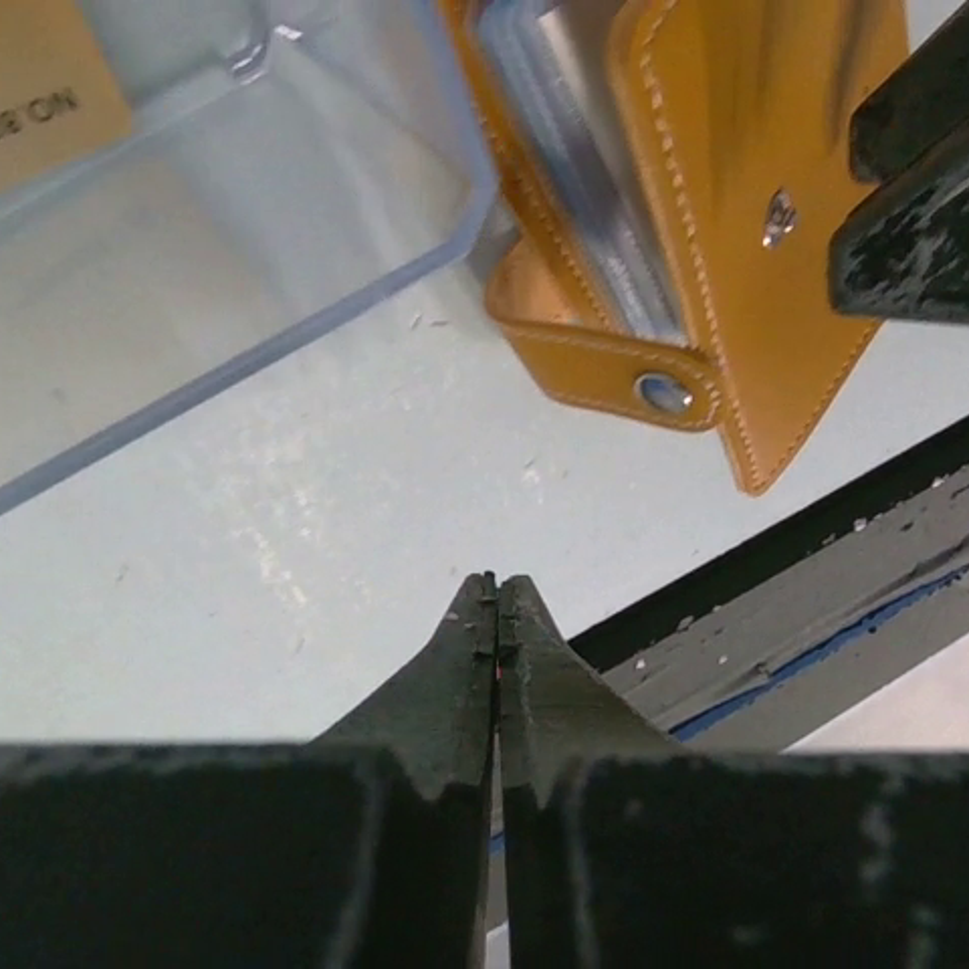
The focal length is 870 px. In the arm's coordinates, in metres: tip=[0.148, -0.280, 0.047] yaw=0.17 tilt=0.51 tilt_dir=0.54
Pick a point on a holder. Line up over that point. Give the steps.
Holder: at (717, 182)
Where the gripper would land: (408, 468)
Gap right in the picture ≈ 0.033 m
Gap up in the picture ≈ 0.066 m
Picture right, in the arm's axes = (cos(yaw), sin(yaw)) = (cos(0.17), sin(0.17)) = (0.986, 0.169)
Picture up, in the arm's axes = (-sin(yaw), cos(yaw)) = (-0.169, 0.986)
Move = gap right × picture right + gap up × picture up = 0.033 × (0.986, 0.169) + 0.066 × (-0.169, 0.986) = (0.021, 0.071) m
Goal = tip + move = (0.148, -0.280) + (0.021, 0.071) = (0.169, -0.209) m
Distance to move = √(0.021² + 0.071²) = 0.074 m
Lined up to begin with (within 0.02 m)? 0.074 ≥ 0.02, so no
